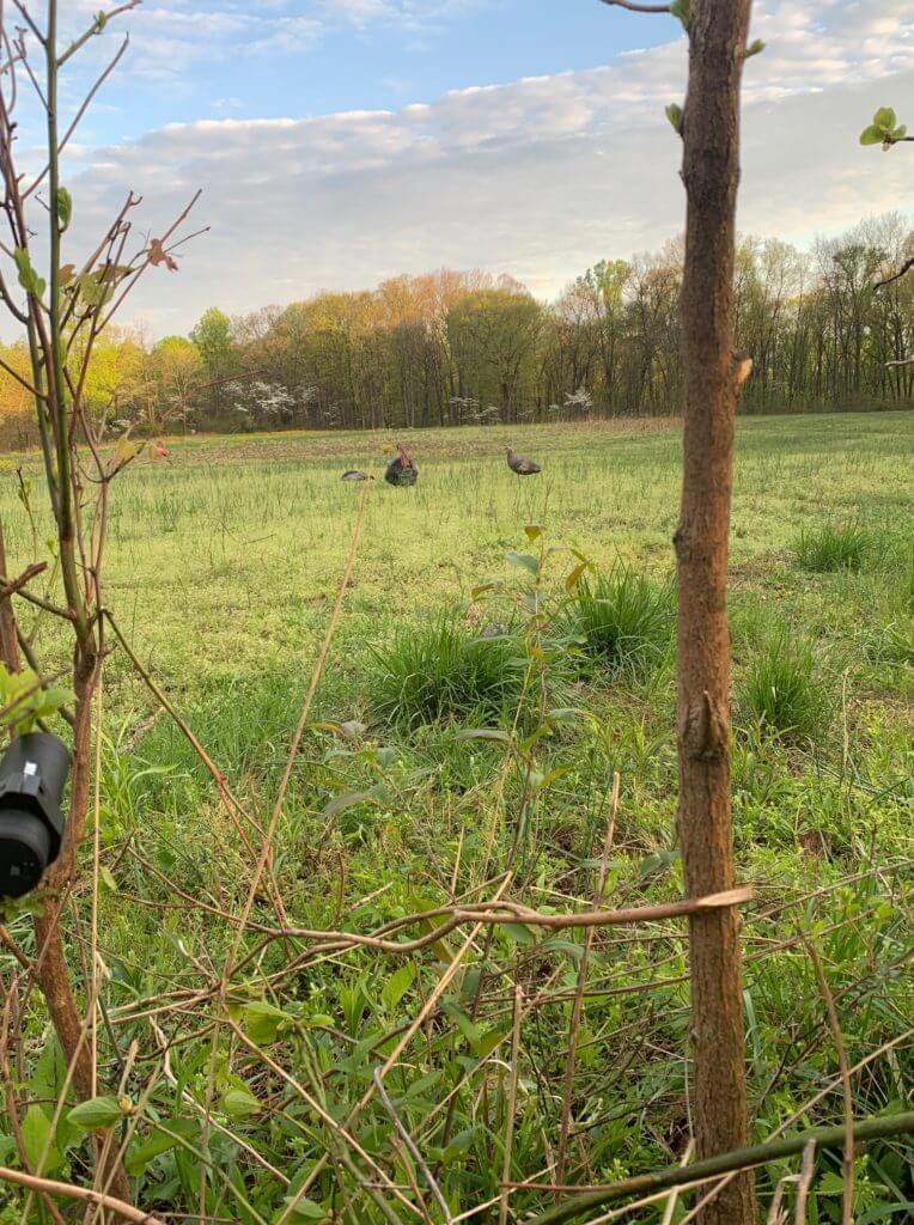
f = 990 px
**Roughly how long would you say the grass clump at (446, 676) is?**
around 1.5 ft

